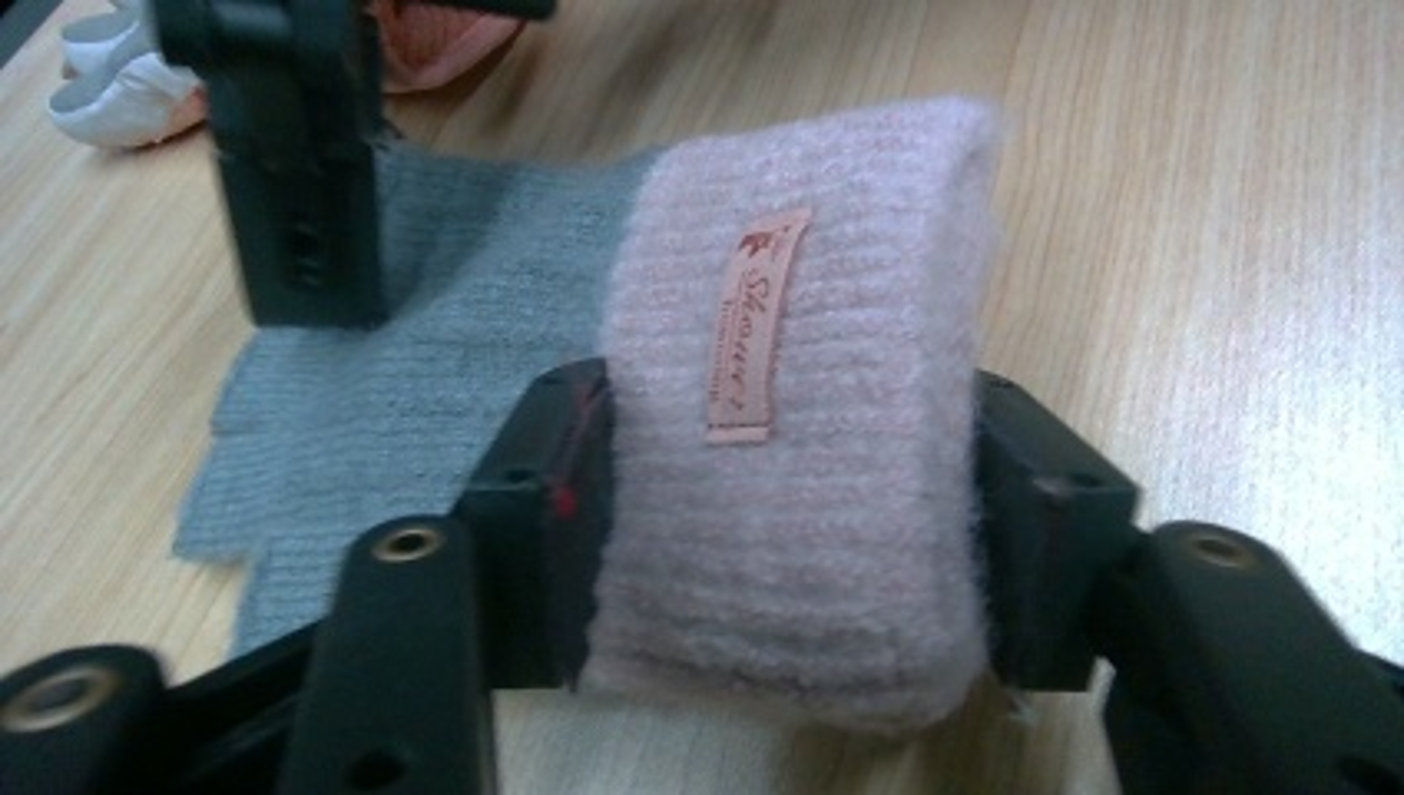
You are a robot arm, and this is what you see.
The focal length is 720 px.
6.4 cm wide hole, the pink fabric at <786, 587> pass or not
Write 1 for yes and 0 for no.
1
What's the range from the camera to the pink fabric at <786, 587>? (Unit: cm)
Approx. 7.9 cm
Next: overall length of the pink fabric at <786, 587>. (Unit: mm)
Approx. 77 mm
